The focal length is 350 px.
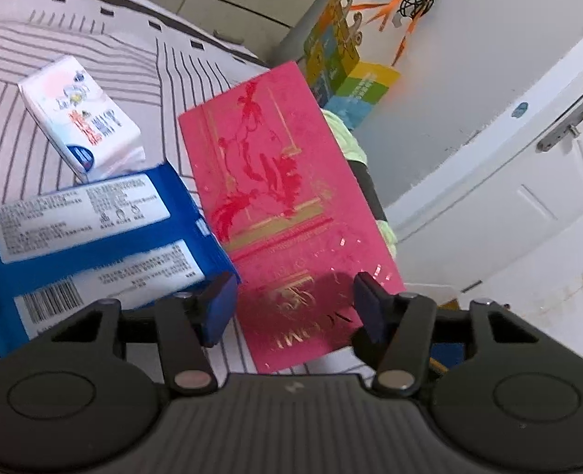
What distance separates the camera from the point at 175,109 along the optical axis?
0.765 ft

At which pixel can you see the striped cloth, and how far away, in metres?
(10, 172), 0.137 metres

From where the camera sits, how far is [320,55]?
2.187ft

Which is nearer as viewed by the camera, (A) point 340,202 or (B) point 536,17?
(A) point 340,202

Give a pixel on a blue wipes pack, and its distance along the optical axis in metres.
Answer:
[93, 237], 0.142 metres

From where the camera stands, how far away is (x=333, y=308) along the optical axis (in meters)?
0.17

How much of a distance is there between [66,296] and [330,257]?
0.13 metres

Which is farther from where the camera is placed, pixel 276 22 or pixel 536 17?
pixel 276 22

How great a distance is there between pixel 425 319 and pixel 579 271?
1.48m

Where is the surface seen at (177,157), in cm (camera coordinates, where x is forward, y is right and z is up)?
(21.3, -7.4, 5.1)

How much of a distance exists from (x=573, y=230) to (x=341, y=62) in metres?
1.20

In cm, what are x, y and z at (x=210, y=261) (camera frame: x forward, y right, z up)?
(17.9, -4.2, -1.3)

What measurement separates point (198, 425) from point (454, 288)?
146.2cm

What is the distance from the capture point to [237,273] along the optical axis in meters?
0.19

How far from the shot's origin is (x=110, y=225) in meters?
0.15

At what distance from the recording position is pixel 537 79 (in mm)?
413

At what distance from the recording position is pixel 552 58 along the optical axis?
15.18 inches

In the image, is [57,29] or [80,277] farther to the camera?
[57,29]

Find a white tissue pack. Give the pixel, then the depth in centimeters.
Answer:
(80, 121), 15.8 centimeters

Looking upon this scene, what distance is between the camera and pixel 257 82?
0.20 meters
